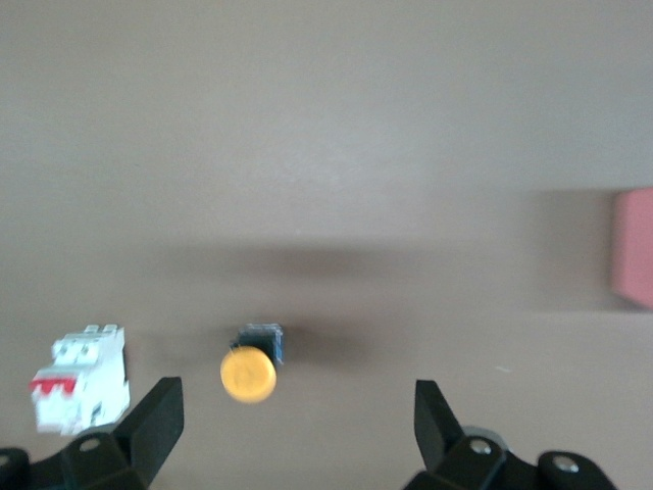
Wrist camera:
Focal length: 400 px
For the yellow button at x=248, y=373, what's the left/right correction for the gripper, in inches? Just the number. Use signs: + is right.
-1.8
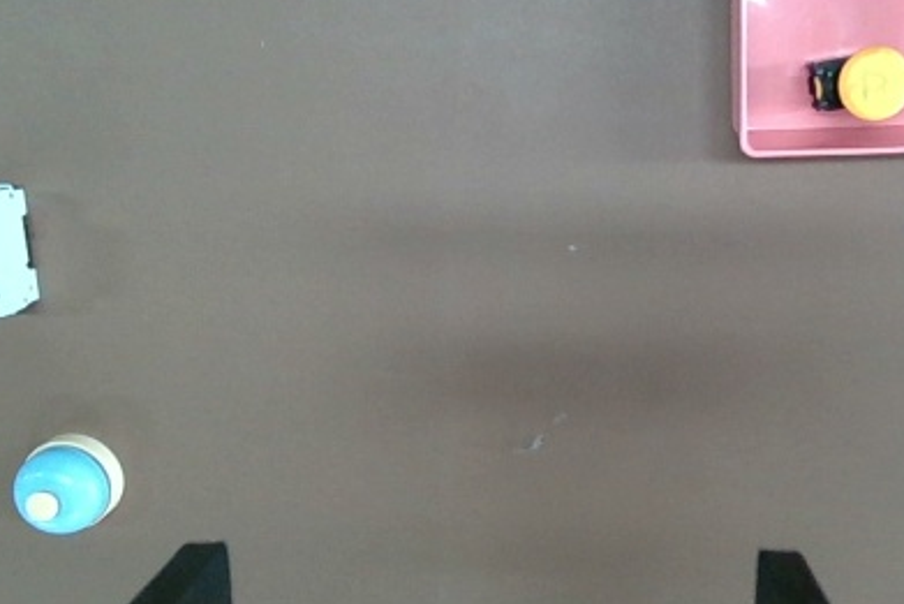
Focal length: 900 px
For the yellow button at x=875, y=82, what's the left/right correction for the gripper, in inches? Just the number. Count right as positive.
7.1
